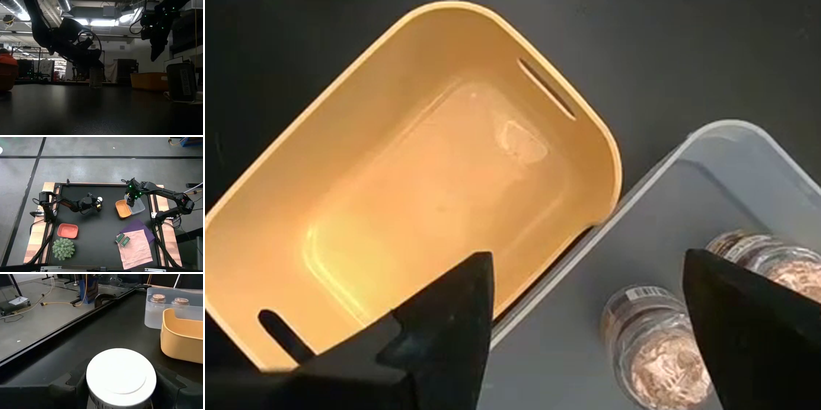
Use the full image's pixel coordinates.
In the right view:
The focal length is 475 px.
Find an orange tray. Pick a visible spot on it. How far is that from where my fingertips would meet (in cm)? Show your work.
Where the fingertips would meet: at (586, 278), depth ≈ 10.9 cm
Orange tray: at (409, 183), depth ≈ 23.4 cm
Forward = object depth - fingertip depth = 23.4 - 10.9 = 12.5 cm
Right of the fingertips ≈ -7.5 cm
Down from the fingertips ≈ -2.5 cm
Total distance = √(forward² + right² + down²) = √(12.5² + (-7.5)² + (-2.5)²) = 14.8 cm
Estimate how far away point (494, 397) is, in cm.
23.8
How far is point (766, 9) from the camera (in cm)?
22.8
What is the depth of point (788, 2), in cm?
22.7
